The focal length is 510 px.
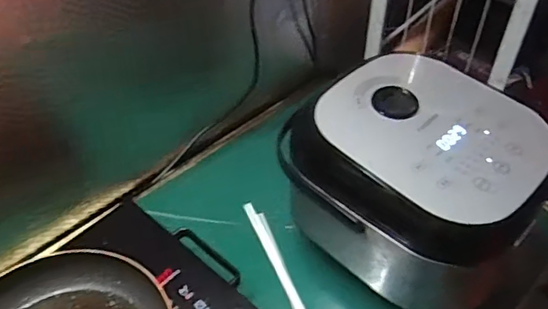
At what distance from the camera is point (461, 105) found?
678 mm

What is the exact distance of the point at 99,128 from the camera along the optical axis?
92.8cm

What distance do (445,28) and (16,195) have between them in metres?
0.861

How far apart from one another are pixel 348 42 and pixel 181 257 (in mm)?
708

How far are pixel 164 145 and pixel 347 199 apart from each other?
0.453 meters

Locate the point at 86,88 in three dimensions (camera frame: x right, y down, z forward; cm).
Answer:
(-32.4, -11.4, 89.8)

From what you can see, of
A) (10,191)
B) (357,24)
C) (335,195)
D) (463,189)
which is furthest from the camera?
(357,24)

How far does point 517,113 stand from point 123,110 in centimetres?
65.0

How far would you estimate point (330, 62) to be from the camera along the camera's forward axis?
1.177 metres

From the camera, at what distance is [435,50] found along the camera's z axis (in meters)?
1.035

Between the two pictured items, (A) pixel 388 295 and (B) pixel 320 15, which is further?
(B) pixel 320 15

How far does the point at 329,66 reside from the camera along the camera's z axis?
1183mm

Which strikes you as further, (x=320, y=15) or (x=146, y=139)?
(x=320, y=15)

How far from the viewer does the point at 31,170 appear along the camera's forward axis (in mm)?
945

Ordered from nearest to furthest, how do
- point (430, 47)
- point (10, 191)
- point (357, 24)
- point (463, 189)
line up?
point (463, 189)
point (10, 191)
point (430, 47)
point (357, 24)

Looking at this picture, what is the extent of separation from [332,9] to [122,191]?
0.648m

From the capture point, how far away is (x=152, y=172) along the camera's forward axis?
3.157ft

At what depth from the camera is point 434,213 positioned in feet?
1.846

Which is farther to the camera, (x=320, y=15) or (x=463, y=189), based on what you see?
(x=320, y=15)

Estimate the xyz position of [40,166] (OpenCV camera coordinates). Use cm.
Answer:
(-42.2, 2.2, 94.8)

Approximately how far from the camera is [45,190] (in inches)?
37.77

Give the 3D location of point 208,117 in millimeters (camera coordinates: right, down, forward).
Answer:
(-127, -73, 1000)

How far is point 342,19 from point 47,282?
2.781 ft
